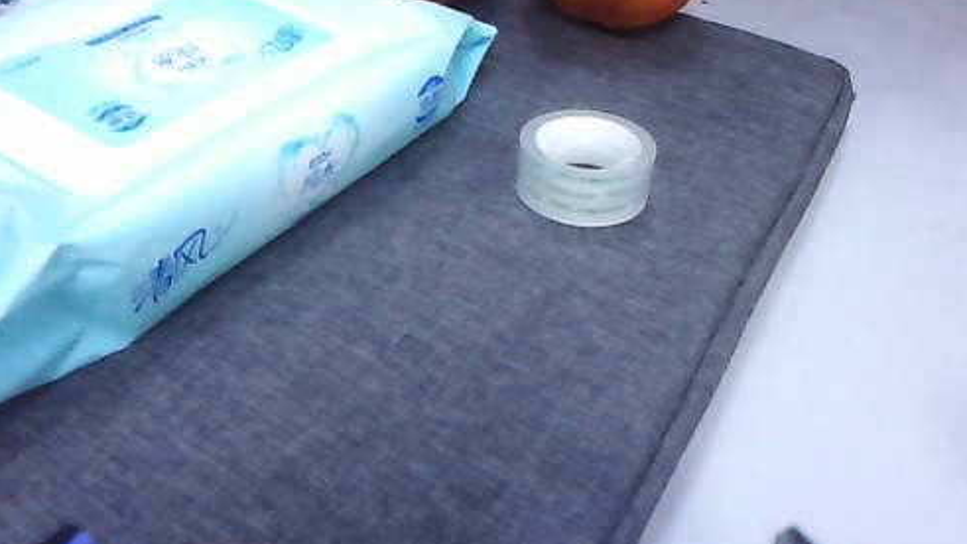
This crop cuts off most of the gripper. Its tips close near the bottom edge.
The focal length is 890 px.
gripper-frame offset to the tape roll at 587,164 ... 3.1 cm to the right, then 5.8 cm down, then 19.5 cm forward
